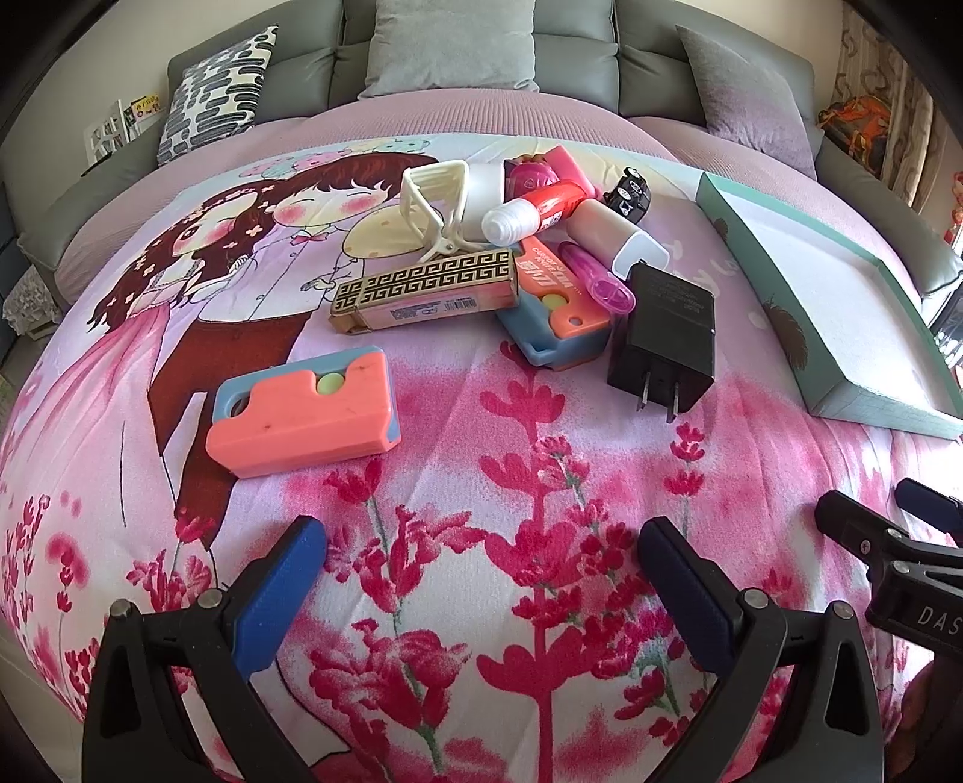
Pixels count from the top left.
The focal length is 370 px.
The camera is 10.8 centimetres above the table.
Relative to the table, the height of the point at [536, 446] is 0.0 centimetres.
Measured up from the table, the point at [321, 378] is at 1.5 centimetres.
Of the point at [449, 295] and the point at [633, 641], the point at [633, 641] is lower.
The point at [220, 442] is 1.7 centimetres above the table.
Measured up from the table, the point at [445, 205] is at 3.4 centimetres.
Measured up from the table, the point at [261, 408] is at 1.7 centimetres.
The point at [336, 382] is 1.5 centimetres above the table.
